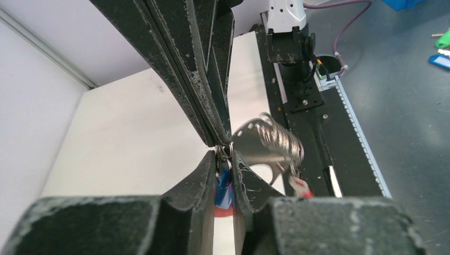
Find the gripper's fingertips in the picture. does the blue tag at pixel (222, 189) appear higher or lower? Lower.
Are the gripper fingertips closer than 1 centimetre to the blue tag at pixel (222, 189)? No.
